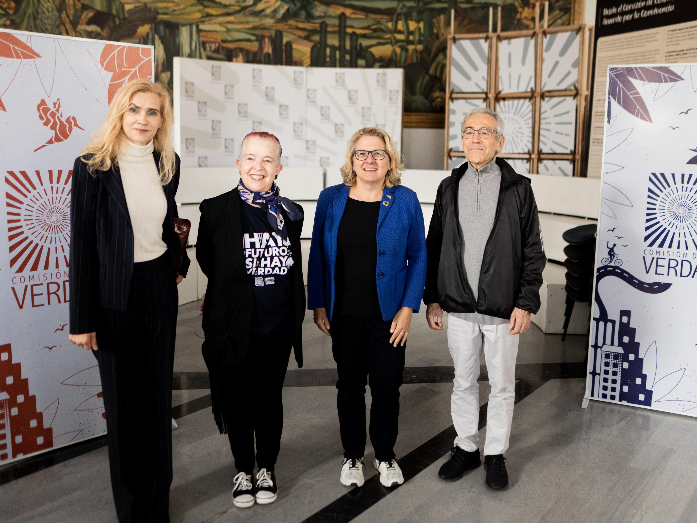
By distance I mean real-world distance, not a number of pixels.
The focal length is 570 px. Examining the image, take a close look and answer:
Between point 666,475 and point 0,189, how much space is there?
145 inches

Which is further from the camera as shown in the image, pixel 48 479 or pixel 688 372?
pixel 688 372

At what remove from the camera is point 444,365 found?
463 cm

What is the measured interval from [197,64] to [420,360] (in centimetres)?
455

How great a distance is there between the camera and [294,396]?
13.0 ft

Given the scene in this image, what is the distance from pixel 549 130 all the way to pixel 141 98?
20.2 ft

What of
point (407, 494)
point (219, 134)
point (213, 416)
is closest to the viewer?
point (407, 494)

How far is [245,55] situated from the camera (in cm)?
778

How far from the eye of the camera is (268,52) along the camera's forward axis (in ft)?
25.9

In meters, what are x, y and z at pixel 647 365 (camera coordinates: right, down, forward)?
(1.95, 0.67, 3.74)

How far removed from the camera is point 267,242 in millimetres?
2465

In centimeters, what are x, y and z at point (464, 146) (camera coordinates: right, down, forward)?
(56, -55, 276)

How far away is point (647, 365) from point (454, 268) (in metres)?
1.85

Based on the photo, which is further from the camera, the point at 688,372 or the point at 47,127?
the point at 688,372

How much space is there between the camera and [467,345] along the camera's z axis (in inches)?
111

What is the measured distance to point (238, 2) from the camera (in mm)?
7657

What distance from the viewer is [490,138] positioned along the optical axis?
267cm

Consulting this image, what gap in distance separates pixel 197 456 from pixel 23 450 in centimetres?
92

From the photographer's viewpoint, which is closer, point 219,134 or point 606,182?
point 606,182

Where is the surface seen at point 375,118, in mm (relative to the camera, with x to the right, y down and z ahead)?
(369, -1980, 7930)

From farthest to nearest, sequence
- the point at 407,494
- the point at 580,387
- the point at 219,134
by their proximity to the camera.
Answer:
1. the point at 219,134
2. the point at 580,387
3. the point at 407,494

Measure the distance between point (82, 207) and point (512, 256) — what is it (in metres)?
1.86

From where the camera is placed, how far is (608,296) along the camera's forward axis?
3781mm
